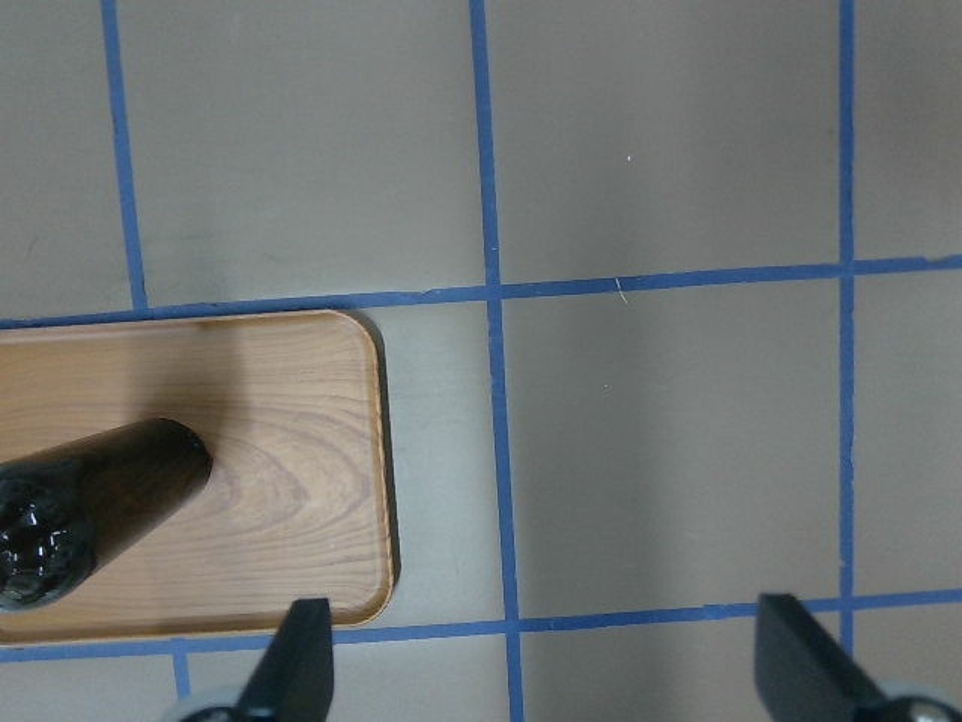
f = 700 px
Operator: Is the tray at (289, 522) less than 20cm away from the gripper tips or not?
Robot: no
